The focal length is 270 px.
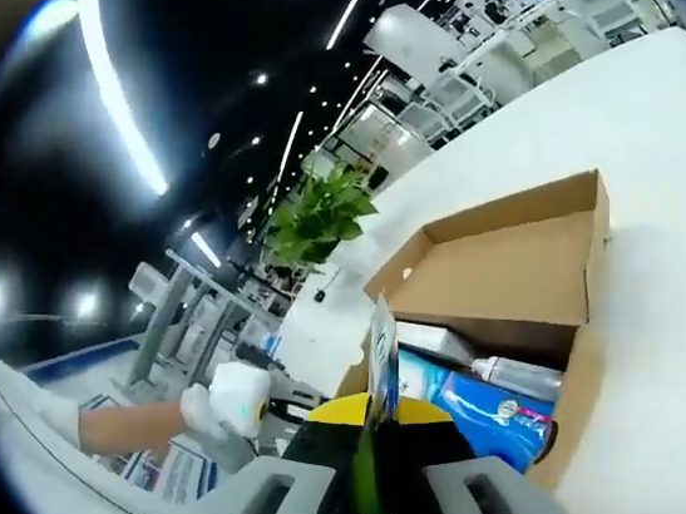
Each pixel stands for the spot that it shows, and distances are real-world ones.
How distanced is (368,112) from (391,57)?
4.699 feet

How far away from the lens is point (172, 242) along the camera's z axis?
3.280 meters

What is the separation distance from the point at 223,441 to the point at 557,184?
0.428 metres

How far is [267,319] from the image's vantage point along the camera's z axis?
100.24 inches

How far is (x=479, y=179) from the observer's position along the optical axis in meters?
0.514

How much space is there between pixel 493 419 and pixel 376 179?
229.81 inches

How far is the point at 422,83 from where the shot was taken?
14.608 ft

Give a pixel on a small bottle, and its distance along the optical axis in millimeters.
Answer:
(518,374), 179 millimeters

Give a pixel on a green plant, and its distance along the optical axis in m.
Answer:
[317, 216], 0.737 m

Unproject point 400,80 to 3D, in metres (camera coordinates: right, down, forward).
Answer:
(1.131, -3.847, 4.698)

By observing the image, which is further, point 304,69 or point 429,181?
point 304,69

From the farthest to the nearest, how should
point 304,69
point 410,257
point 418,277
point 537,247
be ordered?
point 304,69 > point 410,257 > point 418,277 > point 537,247

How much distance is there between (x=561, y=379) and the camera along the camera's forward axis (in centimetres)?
13.7

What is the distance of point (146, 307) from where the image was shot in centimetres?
215.5

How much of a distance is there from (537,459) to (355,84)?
21.572ft

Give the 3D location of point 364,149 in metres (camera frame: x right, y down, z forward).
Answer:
(0.444, -2.446, 5.654)

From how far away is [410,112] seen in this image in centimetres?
274.0

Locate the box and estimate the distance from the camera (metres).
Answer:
(537, 252), 0.200 metres

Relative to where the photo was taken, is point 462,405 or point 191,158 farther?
point 191,158

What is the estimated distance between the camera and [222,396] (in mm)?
215
